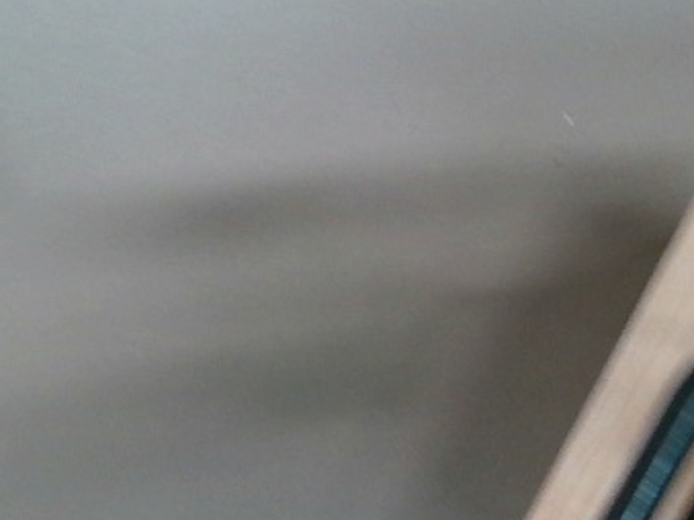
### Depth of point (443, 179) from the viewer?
It's roughly 42.9 cm from the lens.

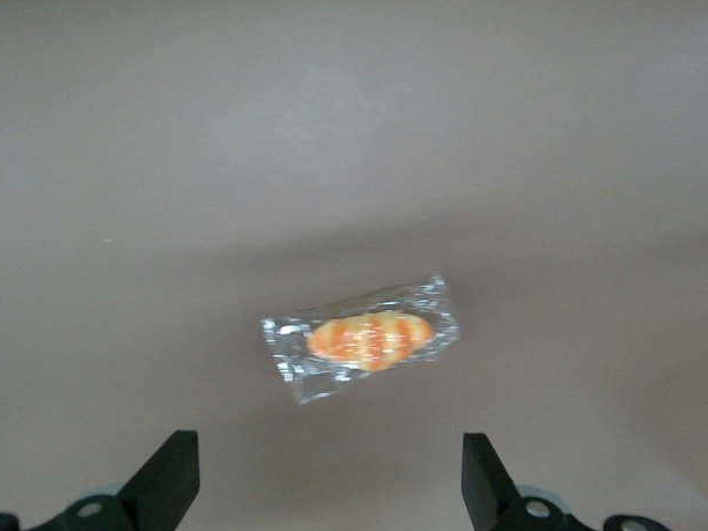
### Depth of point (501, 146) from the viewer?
It's roughly 47.0 cm from the lens.

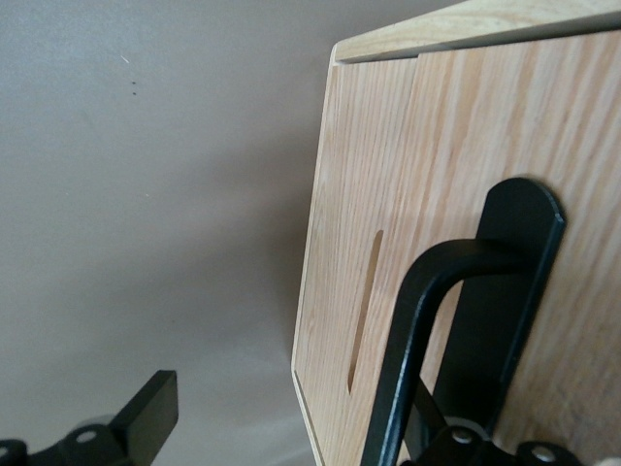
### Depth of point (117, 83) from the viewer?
It's roughly 27.9 cm from the lens.

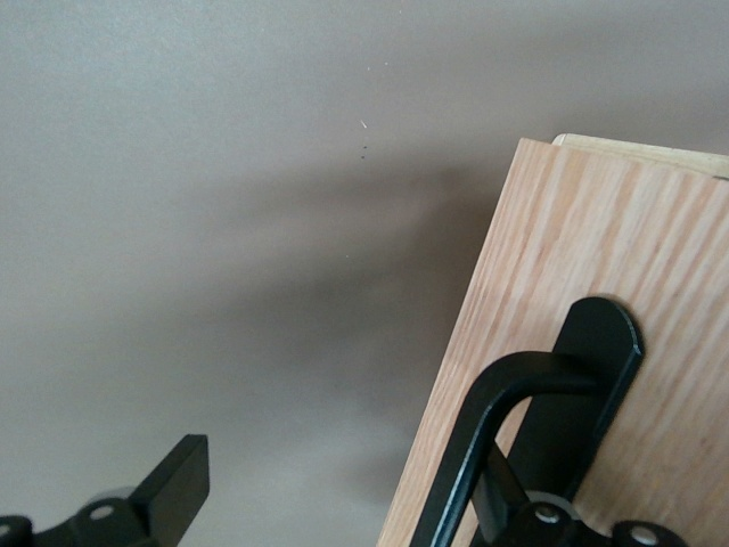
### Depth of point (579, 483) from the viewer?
It's roughly 13.3 cm from the lens.

